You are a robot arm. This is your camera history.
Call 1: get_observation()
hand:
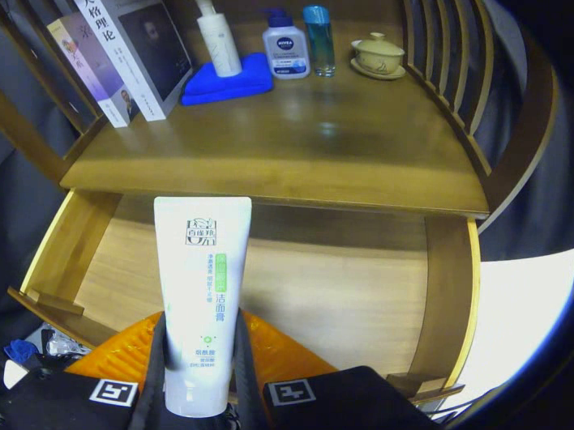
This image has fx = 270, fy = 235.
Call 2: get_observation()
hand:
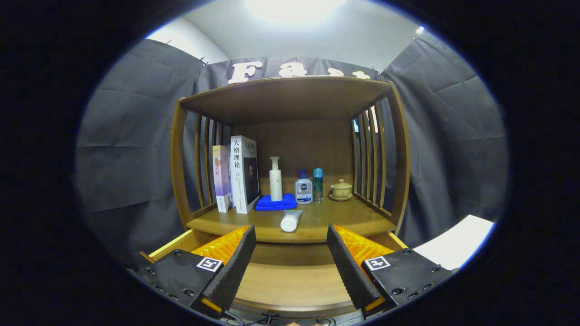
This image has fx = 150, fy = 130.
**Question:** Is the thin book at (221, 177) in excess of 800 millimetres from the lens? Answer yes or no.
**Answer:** no

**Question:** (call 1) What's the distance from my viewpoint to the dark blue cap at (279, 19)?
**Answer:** approximately 267 millimetres

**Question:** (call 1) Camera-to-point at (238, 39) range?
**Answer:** approximately 377 millimetres

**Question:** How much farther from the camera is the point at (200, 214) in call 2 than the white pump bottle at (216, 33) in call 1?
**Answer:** 79 millimetres

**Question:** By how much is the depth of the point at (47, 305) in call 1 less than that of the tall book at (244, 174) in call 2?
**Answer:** 206 millimetres

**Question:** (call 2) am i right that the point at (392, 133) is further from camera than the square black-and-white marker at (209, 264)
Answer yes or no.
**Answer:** yes

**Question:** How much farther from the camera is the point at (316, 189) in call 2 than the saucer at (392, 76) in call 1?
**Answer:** 184 millimetres

